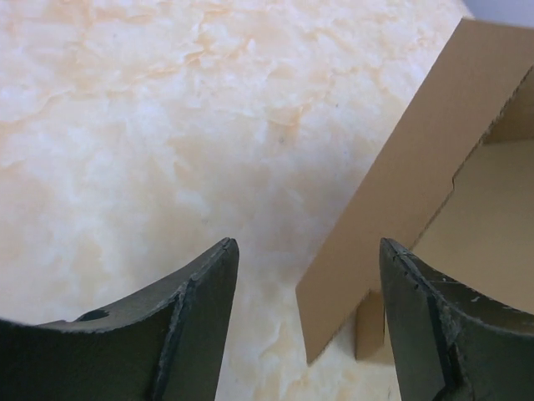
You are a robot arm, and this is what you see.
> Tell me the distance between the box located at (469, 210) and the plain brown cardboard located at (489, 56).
The box located at (469, 210) and the plain brown cardboard located at (489, 56) sit about 5.6in from each other.
